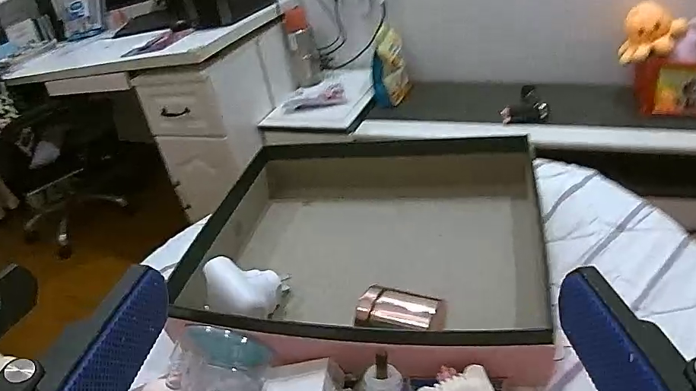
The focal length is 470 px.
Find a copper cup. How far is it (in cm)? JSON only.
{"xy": [400, 307], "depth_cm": 28.7}
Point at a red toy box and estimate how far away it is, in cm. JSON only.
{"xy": [693, 85], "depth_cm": 99.9}
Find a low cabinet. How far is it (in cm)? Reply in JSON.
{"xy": [583, 127], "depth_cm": 110.3}
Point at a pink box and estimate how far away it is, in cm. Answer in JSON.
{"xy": [362, 351], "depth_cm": 27.1}
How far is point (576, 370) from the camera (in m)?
0.259
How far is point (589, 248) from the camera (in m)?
0.354
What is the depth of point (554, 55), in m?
1.326
